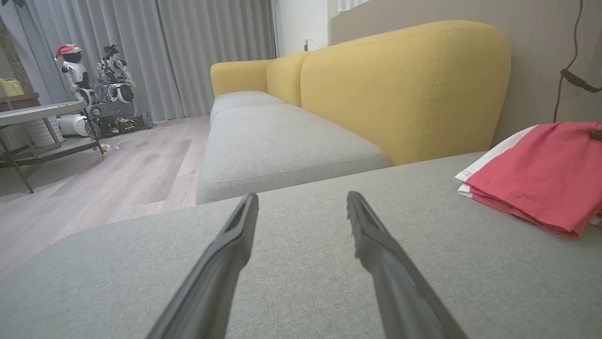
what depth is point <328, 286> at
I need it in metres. 0.22
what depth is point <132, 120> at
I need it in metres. 2.66
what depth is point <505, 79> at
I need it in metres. 0.62
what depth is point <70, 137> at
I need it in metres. 2.61
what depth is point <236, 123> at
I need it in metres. 1.00
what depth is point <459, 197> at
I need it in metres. 0.34
